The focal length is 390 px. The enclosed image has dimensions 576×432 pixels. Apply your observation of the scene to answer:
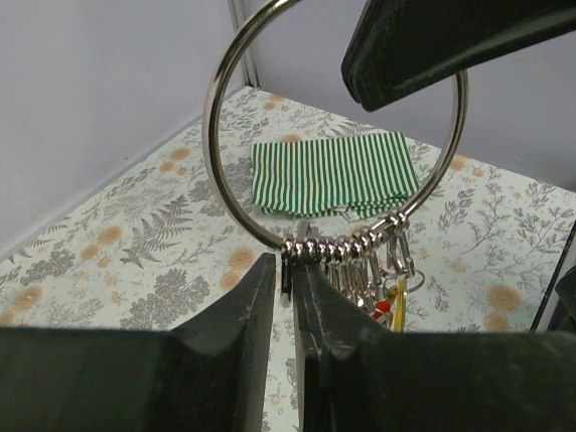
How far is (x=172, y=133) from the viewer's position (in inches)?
33.03

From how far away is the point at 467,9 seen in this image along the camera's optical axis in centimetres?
9.8

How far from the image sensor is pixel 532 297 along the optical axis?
19.22 inches

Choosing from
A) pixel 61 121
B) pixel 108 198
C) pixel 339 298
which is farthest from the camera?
pixel 108 198

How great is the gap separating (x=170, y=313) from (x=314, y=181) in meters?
0.30

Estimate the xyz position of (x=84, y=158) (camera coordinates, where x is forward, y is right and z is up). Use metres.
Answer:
(0.718, -0.375, 0.105)

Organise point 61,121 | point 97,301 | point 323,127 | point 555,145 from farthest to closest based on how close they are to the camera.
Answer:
1. point 323,127
2. point 61,121
3. point 555,145
4. point 97,301

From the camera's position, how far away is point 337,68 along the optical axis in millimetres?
791

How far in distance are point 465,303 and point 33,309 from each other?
60.3cm

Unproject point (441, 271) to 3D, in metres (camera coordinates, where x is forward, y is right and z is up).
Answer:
(0.529, 0.209, -0.075)

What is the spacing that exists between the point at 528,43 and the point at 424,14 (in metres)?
0.03

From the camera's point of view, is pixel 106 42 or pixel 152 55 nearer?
pixel 106 42

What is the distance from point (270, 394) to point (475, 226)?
37.4 centimetres

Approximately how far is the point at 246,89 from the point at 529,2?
86.8cm

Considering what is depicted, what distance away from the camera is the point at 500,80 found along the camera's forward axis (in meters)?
0.61

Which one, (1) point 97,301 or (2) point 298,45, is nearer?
(1) point 97,301

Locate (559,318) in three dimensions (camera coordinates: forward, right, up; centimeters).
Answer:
(44.6, 31.4, -11.9)

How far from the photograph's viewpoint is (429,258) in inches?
21.51

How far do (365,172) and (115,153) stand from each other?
1.579ft

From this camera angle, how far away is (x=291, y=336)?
49.3cm

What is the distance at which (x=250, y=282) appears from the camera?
0.362 feet

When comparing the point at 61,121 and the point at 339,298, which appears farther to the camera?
the point at 61,121

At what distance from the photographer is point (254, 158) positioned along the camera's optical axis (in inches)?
27.61
